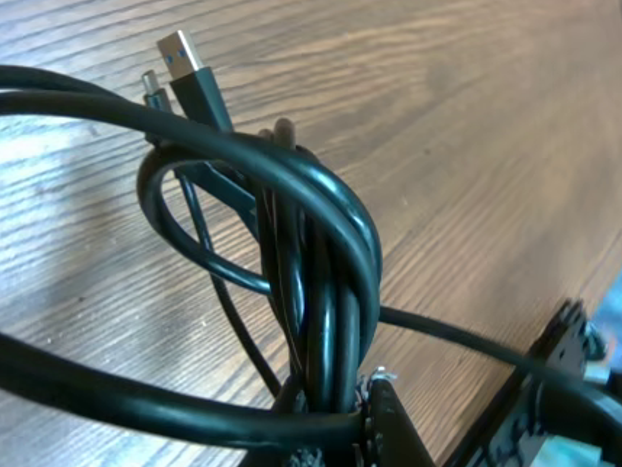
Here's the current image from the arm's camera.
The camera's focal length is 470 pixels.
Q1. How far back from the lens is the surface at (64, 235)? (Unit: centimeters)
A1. 24.4 cm

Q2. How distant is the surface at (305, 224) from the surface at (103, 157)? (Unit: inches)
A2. 7.8 in

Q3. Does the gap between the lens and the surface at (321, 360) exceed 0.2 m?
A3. no

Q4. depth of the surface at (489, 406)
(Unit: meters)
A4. 0.453 m

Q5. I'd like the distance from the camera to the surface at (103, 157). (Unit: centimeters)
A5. 25.6 cm

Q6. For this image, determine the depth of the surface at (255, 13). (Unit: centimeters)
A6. 31.4 cm

